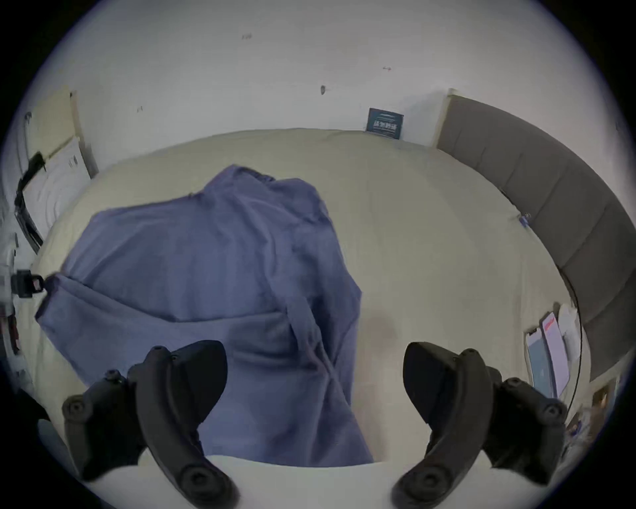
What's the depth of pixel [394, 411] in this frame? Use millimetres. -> 117 millimetres
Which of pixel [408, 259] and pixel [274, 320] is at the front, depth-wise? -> Pixel [274, 320]
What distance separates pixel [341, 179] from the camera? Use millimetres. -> 350 millimetres
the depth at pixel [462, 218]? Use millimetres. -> 290 millimetres
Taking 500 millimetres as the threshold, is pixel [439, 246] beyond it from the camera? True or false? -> False
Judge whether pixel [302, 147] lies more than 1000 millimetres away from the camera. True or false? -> False
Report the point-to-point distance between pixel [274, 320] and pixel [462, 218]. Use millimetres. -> 367 millimetres
